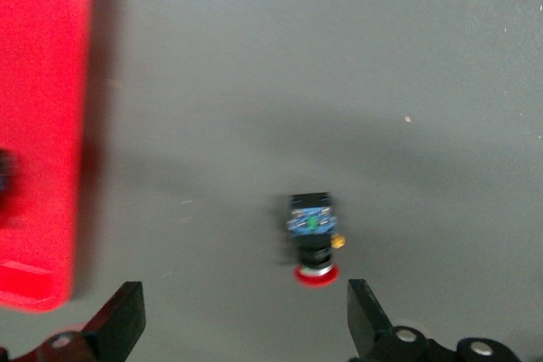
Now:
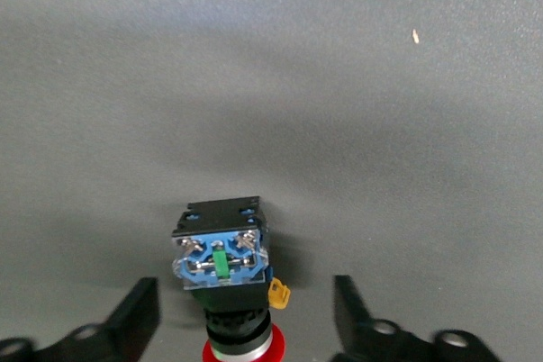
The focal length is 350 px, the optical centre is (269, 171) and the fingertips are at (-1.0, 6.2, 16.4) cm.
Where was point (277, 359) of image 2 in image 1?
[334, 276]
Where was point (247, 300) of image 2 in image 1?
[321, 242]
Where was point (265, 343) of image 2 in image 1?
[328, 267]
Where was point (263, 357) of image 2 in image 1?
[326, 274]
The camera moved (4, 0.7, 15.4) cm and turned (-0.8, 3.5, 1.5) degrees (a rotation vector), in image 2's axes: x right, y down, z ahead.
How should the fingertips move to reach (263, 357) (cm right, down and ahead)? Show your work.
Same point in image 1: (326, 274)
Lens distortion: small
With the camera's turn undone = (326, 274) rotated by (0.8, -3.5, -1.5) degrees = (307, 267)
Shift in y = 267 - 357 = -90 px
Pixels from centre = 267 - 171 = 96 px
Depth = (focal length * move down - pixels from centre * move ahead) / shift = (350 * 0.7 - 96 * 15.4) / (-90) = (245 - 1478.4) / (-90) = -1233.4 / (-90) = 13.7 cm
Right of the camera = (x - centre x) * depth / focal length = (263 - 269) * 13.7 / 350 = -0.2 cm
Down from the camera = (y - centre y) * depth / focal length = (357 - 171) * 13.7 / 350 = 7.3 cm
Offset = (right, down, depth) - fingertips = (-0.2, 7.3, 13.7) - (-1.0, 6.2, 16.4) = (0.8, 1.1, -2.7) cm
Is that point where the fingertips would close? maybe
